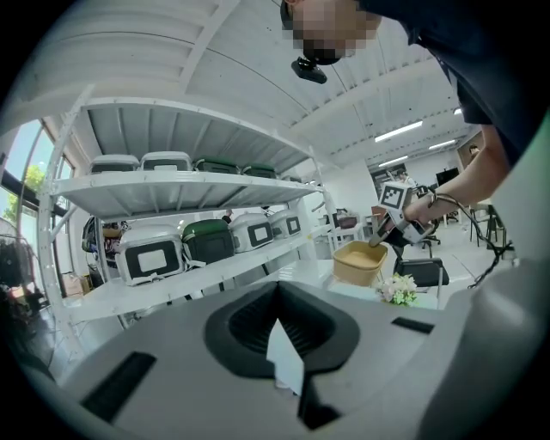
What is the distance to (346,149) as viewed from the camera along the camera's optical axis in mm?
3292

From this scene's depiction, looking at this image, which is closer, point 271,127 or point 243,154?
point 243,154

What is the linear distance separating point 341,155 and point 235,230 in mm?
4245

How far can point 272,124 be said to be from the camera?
6.125 feet

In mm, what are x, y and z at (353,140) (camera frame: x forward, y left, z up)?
(2855, -2093, 2073)

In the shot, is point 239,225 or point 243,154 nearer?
point 239,225

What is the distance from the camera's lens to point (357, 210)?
417.9 centimetres

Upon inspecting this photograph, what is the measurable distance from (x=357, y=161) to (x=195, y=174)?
5.249 meters

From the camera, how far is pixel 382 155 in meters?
3.967

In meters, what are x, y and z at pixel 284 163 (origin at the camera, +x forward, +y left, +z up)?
(1.473, -0.106, 0.647)

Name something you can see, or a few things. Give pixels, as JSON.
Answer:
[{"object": "container", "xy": [358, 262]}]

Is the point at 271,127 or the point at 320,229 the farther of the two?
the point at 271,127

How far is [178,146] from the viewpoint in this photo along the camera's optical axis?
73.6 centimetres

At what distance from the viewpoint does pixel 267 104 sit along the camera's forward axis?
60.82 inches

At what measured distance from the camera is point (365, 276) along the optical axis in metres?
0.244

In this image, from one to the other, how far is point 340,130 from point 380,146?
211.6cm

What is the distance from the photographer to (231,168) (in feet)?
2.629

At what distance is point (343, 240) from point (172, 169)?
3.389 metres
